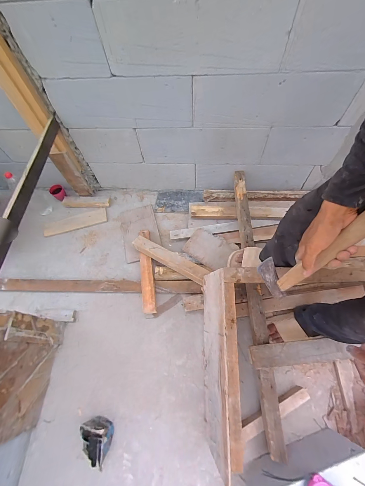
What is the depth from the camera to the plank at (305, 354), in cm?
74.3
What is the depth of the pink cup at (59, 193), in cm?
133.9
